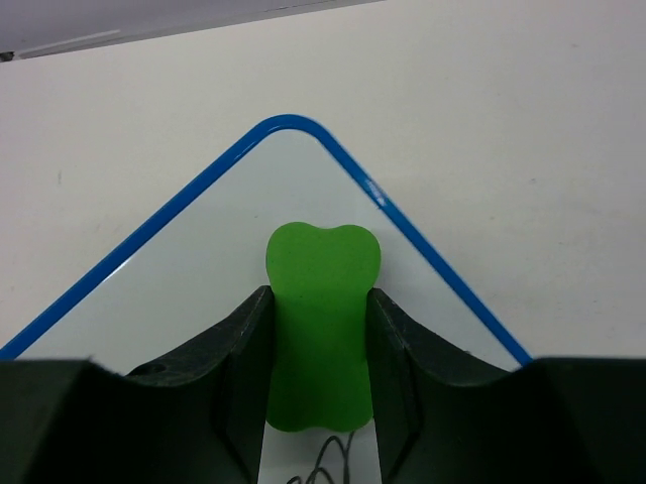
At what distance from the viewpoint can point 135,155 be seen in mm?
375

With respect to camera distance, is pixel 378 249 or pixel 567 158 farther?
pixel 567 158

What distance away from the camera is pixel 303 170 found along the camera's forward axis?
0.15 m

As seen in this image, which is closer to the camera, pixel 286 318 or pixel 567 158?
pixel 286 318

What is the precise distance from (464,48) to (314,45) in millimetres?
139

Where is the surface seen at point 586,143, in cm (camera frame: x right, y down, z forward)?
(18.2, -6.7, 26.9)

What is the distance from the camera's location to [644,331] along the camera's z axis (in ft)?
0.70

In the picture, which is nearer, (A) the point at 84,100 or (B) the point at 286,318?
(B) the point at 286,318

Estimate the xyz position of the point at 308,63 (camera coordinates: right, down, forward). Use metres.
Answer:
(-0.012, -0.167, 0.372)

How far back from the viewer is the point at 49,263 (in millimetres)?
343

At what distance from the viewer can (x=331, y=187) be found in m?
0.15

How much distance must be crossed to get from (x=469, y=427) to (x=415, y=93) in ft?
1.04

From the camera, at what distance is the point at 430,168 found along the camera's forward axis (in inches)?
11.46

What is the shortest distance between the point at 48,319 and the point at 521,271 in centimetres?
24.3

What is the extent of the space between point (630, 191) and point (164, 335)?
282 mm

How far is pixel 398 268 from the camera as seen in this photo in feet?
0.51

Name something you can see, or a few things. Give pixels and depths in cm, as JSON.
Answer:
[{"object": "green eraser", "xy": [318, 323], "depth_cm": 13.4}]

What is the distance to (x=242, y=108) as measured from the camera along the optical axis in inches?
14.45
